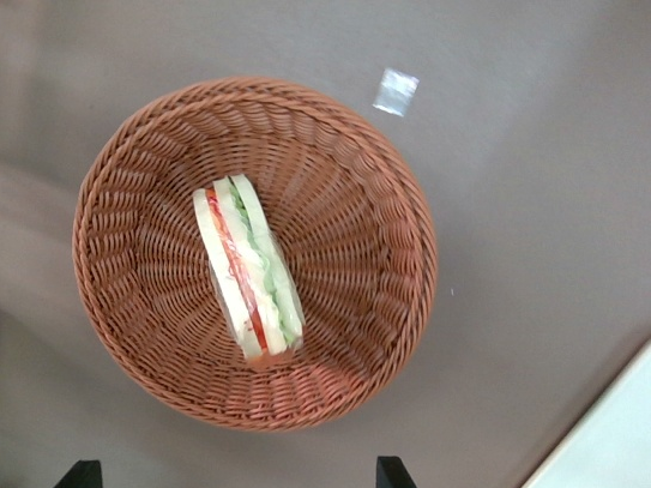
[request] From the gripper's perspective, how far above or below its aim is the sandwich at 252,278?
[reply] 3.5 cm up
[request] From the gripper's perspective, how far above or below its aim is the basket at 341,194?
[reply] 9.7 cm up
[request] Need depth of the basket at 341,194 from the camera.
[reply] around 38.7 cm
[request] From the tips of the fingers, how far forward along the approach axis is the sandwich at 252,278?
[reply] around 17.5 cm
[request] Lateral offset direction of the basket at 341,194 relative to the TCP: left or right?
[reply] right
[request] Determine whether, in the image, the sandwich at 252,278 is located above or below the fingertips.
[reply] above
